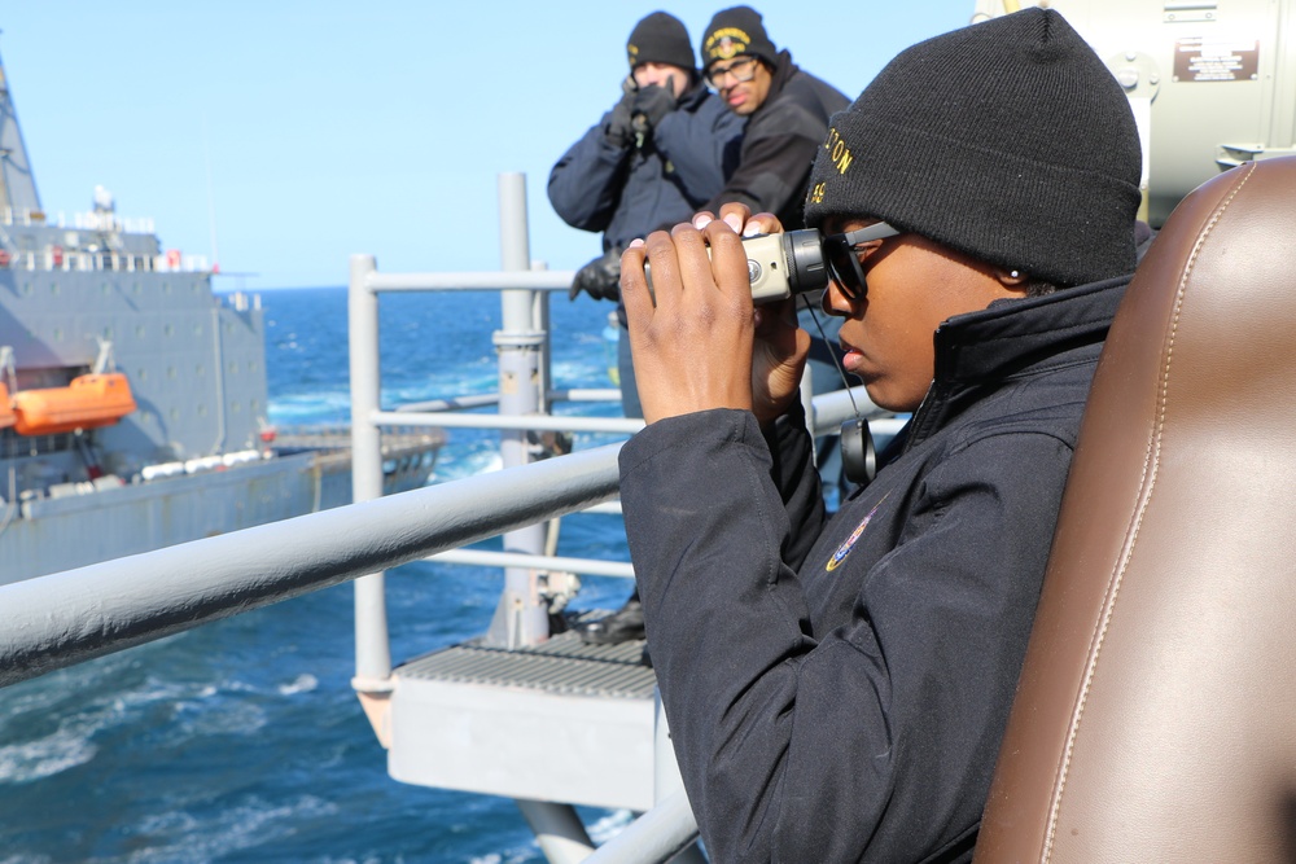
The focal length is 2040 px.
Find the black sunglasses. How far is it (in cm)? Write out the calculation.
Location: (850, 259)
Edges: (839, 286), (879, 222)
Size in the image = √((879 - 839)² + (286 - 222)²) = 75 px
Actual size ≈ 5.1 cm
Distance from the camera = focal length · actual size / size in the image = 2040 · 5.1 / 75 = 138.7 cm
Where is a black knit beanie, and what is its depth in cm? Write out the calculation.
Location: (994, 150)
Edges: (828, 130), (1139, 171)
Size in the image = √((1139 - 828)² + (171 - 130)²) = 314 px
Actual size ≈ 20.6 cm
Distance from the camera = focal length · actual size / size in the image = 2040 · 20.6 / 314 = 133.8 cm
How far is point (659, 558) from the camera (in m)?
1.289
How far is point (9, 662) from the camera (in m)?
1.176
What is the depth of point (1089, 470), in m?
1.245
